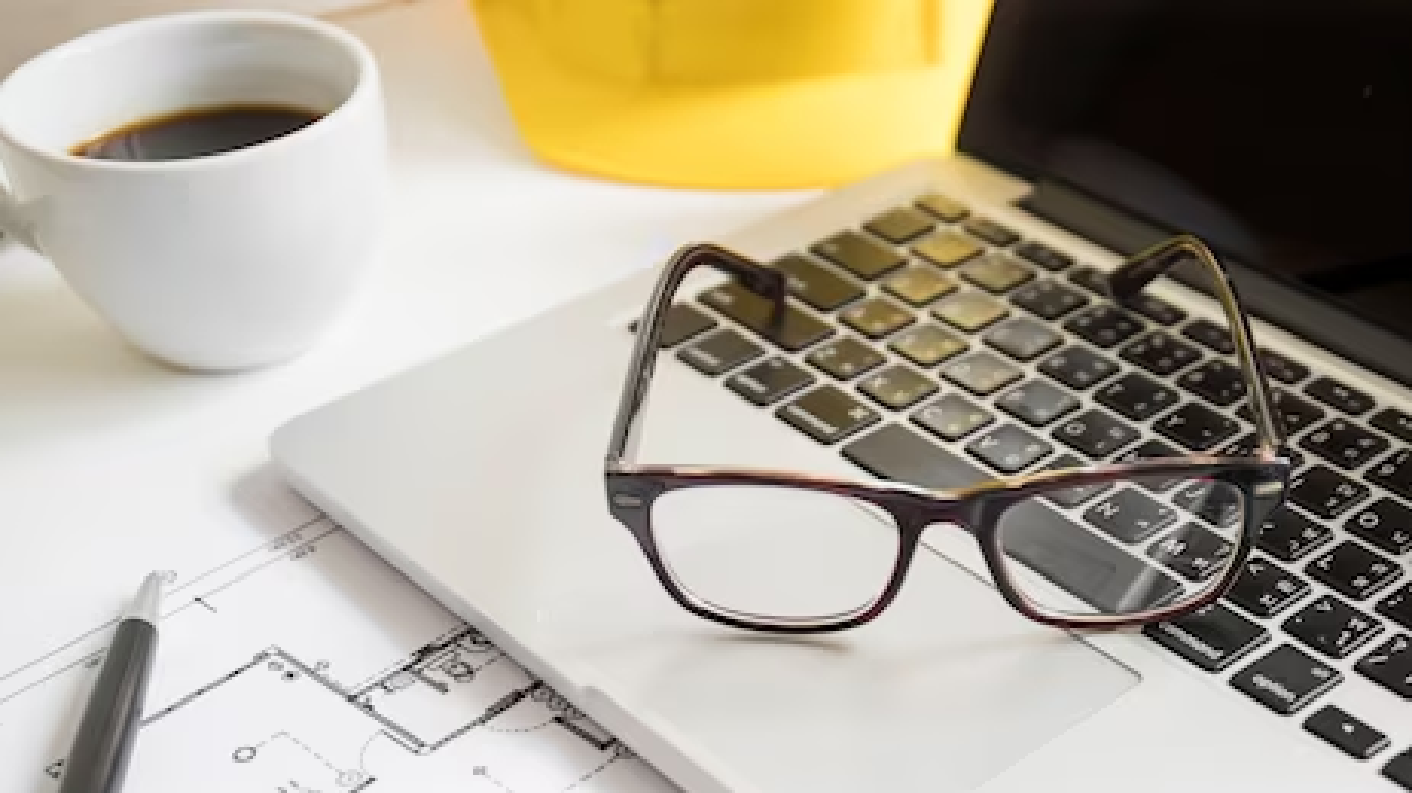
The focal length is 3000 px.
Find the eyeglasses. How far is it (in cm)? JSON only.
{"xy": [1014, 516], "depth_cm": 64.7}
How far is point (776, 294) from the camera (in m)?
0.718
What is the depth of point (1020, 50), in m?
0.754
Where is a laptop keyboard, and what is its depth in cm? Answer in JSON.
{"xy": [1322, 571], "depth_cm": 62.9}
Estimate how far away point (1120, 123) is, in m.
0.737
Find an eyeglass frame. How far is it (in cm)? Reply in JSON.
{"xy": [940, 504], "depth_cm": 61.5}
